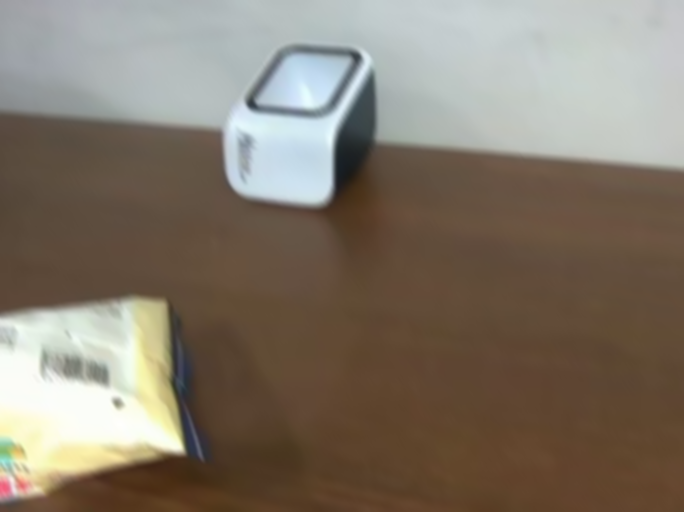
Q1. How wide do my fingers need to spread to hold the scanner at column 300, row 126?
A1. Approx. 0.120 m.

